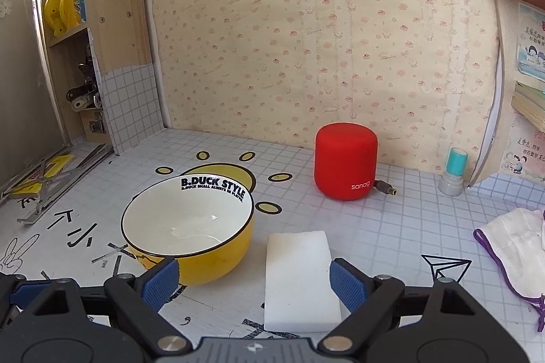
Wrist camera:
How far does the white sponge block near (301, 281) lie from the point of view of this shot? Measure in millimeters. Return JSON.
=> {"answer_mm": 223}
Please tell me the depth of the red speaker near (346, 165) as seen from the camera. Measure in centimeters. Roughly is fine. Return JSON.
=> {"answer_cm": 31}
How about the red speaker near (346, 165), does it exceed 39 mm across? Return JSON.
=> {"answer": true}
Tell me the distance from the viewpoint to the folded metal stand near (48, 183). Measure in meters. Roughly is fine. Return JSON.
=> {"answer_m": 0.41}
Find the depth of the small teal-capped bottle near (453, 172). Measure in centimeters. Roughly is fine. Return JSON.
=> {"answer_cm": 32}
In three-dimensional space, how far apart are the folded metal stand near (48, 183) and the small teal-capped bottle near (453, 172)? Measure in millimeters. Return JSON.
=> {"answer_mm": 655}
